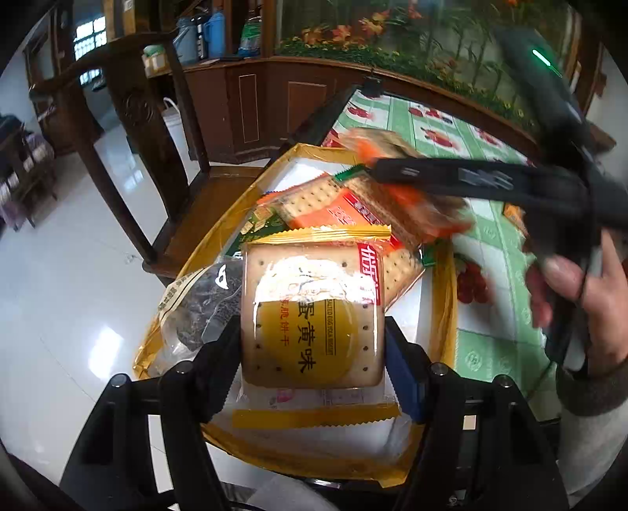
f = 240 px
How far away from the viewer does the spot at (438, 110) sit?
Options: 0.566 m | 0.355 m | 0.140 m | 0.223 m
0.566 m
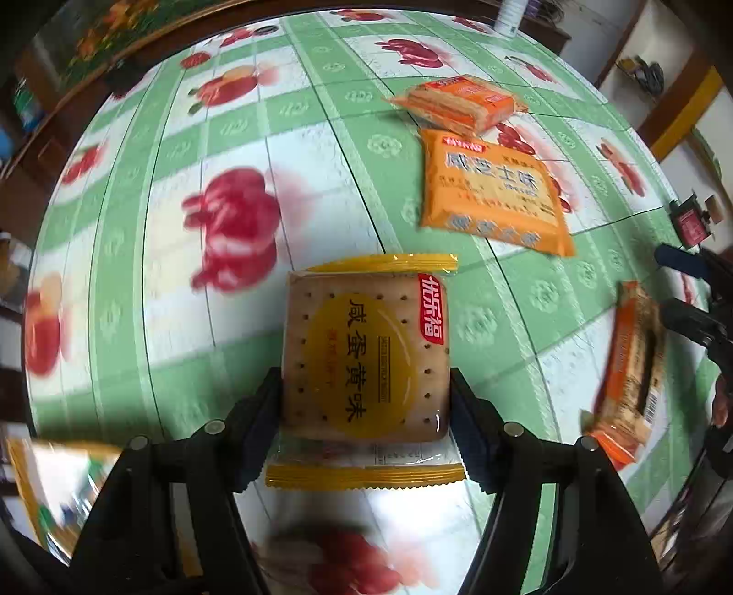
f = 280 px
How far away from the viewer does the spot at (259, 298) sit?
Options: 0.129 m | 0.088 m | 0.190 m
0.129 m
